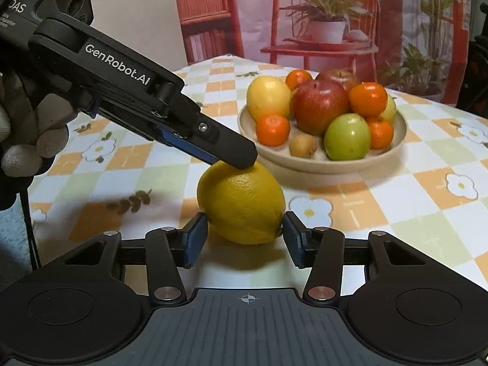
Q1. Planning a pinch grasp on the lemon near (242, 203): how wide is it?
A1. 4.9 centimeters

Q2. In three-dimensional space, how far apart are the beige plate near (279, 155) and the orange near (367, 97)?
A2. 11.2 centimeters

